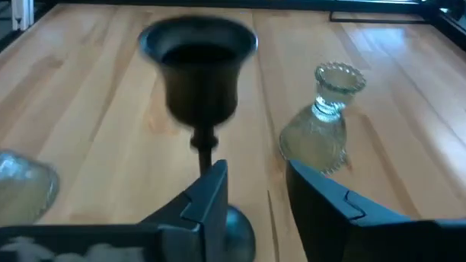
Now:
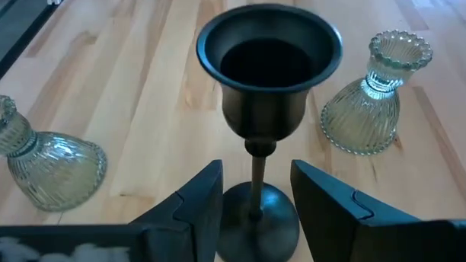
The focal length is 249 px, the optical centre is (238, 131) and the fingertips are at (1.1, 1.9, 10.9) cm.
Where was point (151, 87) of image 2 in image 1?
[116, 108]
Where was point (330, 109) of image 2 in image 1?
[286, 133]
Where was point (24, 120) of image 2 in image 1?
out of view
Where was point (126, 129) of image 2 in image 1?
[86, 149]
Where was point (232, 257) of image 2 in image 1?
out of view
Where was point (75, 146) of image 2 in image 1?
[26, 167]
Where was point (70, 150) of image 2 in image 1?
[20, 171]
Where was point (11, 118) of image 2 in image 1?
out of view
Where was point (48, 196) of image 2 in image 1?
out of view
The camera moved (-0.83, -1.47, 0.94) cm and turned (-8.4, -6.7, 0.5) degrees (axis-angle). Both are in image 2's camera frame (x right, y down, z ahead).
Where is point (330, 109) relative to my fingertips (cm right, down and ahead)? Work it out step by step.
In image 1: (286, 133)
Lens distortion: small
With the camera's turn undone = (286, 133) rotated by (8.4, 6.7, -0.5) degrees = (318, 95)
Shift in y = 95 − 109 = -14 px
Pixels from centre = 95 − 131 = -36 px
Depth = (focal length × move down − pixels from centre × move ahead) ÷ shift = (249 × (-1.47) − (-36) × 0.94) ÷ (-14) = (-366.03 − (-33.84)) ÷ (-14) = -332.19 ÷ (-14) = 23.7 cm
Right of the camera = (x − centre x) × depth ÷ focal length = (330 − 238) × 23.7 ÷ 249 = 8.8 cm
Down from the camera = (y − centre y) × depth ÷ focal length = (109 − 131) × 23.7 ÷ 249 = -2.1 cm
Offset = (right, down, depth) − fingertips = (8.8, -2.1, 23.7) − (1.1, 1.9, 10.9) = (7.7, -4.0, 12.8) cm
Between the fingers? no
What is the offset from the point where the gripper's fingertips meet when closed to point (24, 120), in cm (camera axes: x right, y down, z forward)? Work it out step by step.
In image 1: out of view, so can't triangulate
Depth by eye ≈ 16.8 cm
Right of the camera ≈ -14.7 cm
Down from the camera ≈ -0.7 cm
Offset = (right, down, depth) − fingertips = (-14.7, -0.7, 16.8) − (1.1, 1.9, 10.9) = (-15.8, -2.6, 5.9) cm
Between the fingers? no
